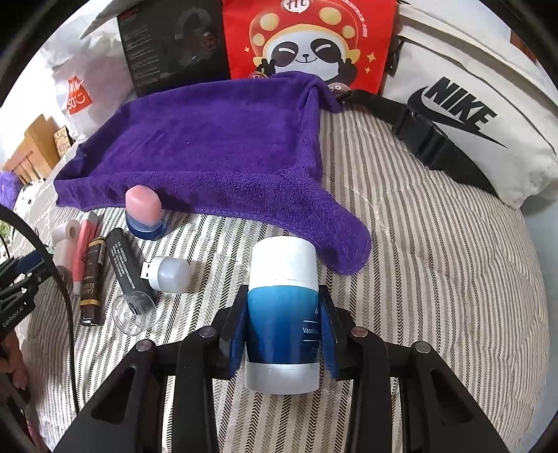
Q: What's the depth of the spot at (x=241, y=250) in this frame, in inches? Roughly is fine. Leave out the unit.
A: 6
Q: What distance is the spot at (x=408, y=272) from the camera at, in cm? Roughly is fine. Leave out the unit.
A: 13
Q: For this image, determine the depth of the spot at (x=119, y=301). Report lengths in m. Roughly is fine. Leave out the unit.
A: 0.12
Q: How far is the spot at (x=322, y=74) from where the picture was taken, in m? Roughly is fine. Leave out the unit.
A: 0.23
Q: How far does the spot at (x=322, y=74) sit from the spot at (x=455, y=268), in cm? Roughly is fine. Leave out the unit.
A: 28
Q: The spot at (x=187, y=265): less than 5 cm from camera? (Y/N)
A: N
